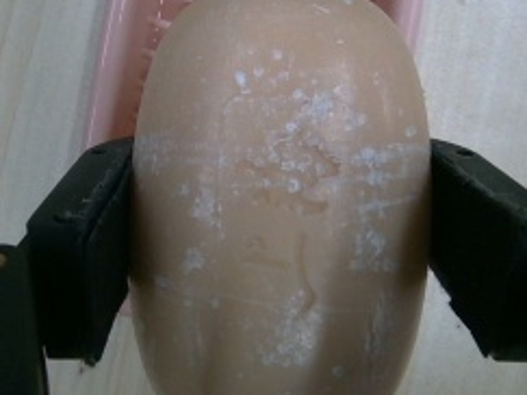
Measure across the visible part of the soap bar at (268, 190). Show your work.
Physical span ~ 5.2 cm
Endpoints: (133, 190), (428, 190)
Span in pixels = 428 - 133 = 295 px
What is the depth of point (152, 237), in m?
0.080
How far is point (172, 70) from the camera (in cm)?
8.2
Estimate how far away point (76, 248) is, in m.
0.066
